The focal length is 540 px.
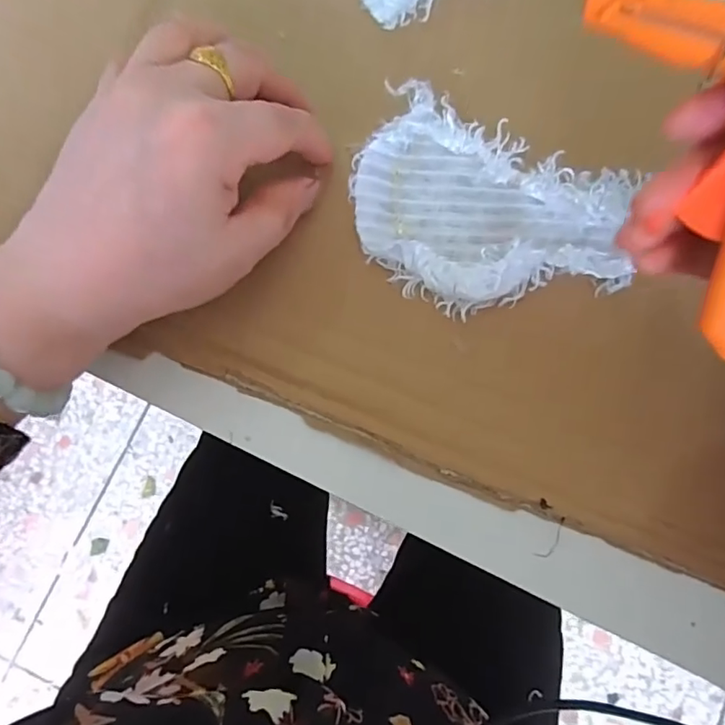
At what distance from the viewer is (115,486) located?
1.008 metres

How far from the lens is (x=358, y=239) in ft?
0.792

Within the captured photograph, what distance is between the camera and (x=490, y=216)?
248mm

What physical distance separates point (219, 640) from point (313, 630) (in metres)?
0.053

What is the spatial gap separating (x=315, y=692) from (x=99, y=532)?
91.3cm

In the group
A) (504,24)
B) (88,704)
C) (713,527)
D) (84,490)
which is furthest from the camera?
(84,490)

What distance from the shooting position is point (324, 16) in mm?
275

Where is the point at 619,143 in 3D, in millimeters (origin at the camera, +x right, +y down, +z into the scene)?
(113, -95, 242)

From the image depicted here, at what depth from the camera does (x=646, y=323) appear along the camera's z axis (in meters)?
0.236

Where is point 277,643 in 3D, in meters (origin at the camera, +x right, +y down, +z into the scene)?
(-0.047, 0.155, 0.289)

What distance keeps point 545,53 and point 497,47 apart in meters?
0.023

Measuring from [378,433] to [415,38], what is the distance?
0.194m

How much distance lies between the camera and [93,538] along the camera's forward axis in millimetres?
987

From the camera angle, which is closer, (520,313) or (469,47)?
(520,313)

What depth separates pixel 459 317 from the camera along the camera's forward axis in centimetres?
23.6

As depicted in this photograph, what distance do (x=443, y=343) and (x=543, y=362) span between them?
0.045 m

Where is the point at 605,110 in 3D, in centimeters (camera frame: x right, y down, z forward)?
(10.8, -11.2, 24.7)

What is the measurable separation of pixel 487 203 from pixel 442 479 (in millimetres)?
125

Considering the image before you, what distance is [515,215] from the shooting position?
24.7cm

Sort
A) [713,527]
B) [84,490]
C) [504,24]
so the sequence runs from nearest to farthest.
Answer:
[713,527], [504,24], [84,490]

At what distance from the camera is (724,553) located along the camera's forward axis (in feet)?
0.718

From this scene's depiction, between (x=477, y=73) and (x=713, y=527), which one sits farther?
(x=477, y=73)
